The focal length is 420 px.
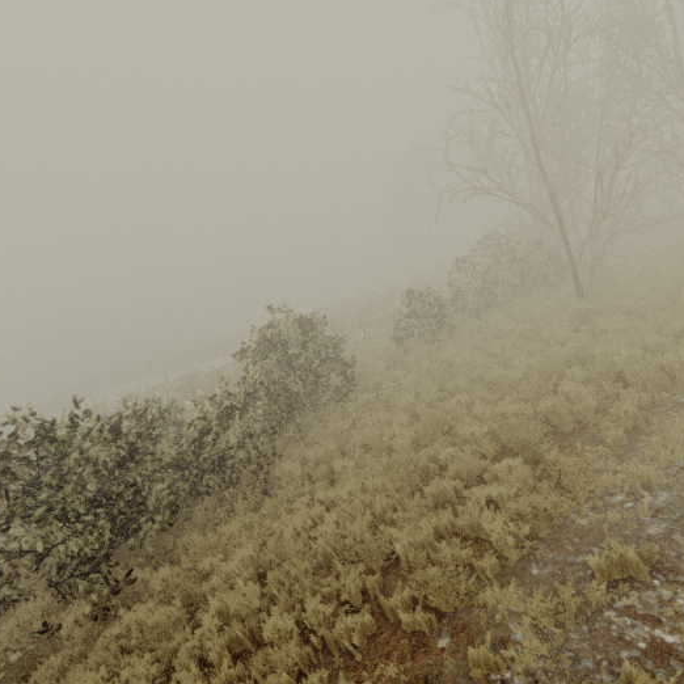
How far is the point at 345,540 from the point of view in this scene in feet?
19.3

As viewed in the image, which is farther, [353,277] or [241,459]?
[353,277]

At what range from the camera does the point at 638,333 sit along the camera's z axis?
985 centimetres

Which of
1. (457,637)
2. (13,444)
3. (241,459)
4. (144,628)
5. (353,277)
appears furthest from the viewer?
(353,277)

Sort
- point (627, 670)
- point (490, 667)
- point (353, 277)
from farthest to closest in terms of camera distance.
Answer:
point (353, 277)
point (490, 667)
point (627, 670)

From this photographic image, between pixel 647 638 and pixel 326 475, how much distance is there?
6.01m

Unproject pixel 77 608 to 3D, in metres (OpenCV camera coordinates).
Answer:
(-4.27, 4.32, 6.36)

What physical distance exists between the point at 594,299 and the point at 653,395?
24.1 ft

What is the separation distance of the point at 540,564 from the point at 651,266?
14.5 metres

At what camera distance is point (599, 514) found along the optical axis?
564 centimetres

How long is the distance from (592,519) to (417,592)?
2616mm

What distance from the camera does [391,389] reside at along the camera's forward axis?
41.5ft

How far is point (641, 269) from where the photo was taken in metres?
16.0

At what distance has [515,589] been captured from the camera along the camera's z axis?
16.1 ft

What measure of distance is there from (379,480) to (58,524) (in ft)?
17.8

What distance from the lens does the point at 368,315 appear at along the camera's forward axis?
2325 cm

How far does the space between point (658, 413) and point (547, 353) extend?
3.51 metres

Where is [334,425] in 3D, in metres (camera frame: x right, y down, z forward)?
(-0.21, 2.20, 10.87)

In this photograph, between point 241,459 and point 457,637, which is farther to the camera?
point 241,459

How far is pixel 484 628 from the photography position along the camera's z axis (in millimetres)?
4549

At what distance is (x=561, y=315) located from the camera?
46.7 ft

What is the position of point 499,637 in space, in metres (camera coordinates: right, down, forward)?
(1.66, 3.14, 4.39)
